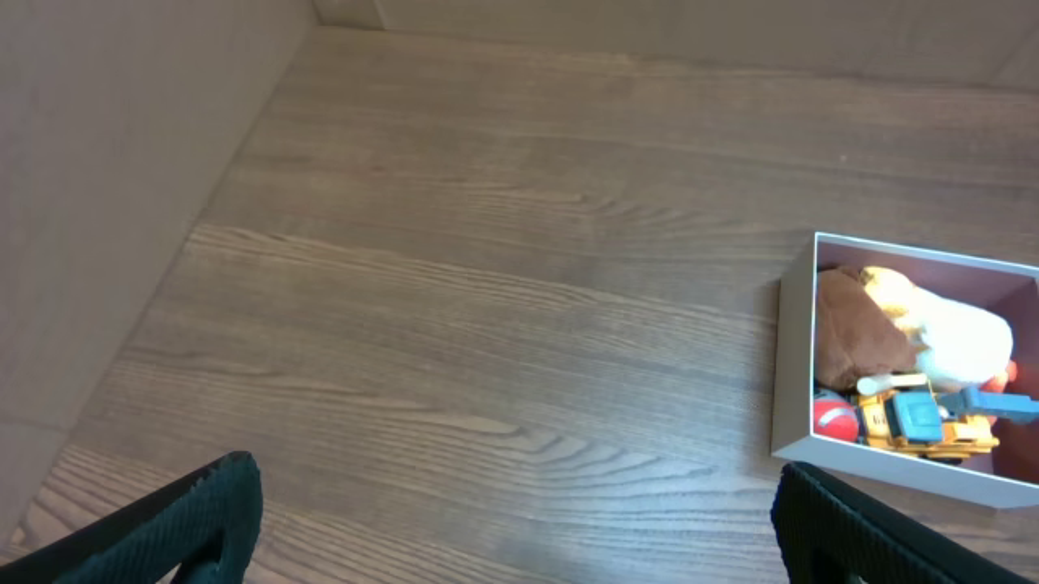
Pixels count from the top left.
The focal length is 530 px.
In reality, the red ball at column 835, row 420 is 4 centimeters wide.
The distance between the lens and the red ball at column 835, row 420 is 44 centimeters.
